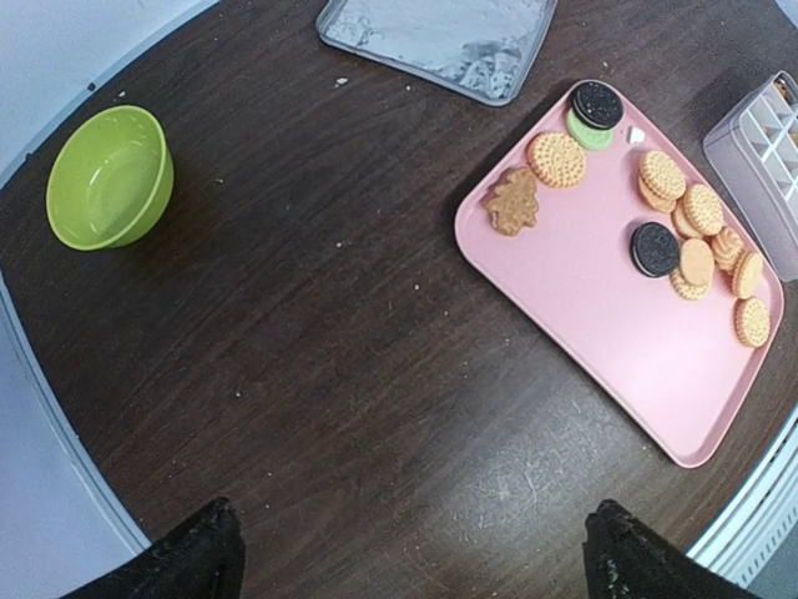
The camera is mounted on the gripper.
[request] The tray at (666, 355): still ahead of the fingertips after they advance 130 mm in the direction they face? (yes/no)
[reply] Yes.
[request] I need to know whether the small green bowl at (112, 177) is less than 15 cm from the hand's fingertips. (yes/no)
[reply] No.
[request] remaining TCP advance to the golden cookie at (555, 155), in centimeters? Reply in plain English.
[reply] In the gripper's forward direction, the gap from the tips to the golden cookie at (555, 155) measures 26.3 cm.
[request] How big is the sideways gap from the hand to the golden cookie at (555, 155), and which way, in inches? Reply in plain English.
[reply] To line the gripper up with the golden cookie at (555, 155), it needs to move 4.3 in right.
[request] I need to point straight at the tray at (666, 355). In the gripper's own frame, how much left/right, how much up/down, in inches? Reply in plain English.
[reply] The alignment correction needed for the tray at (666, 355) in the end effector's frame is 8.3 in right and 2.8 in down.
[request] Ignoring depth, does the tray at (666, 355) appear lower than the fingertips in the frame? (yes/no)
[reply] No.
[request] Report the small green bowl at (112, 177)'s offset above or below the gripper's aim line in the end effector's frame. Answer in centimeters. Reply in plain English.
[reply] For the arm to point straight at the small green bowl at (112, 177), its up/down shift in the gripper's own frame is 7.5 cm up.
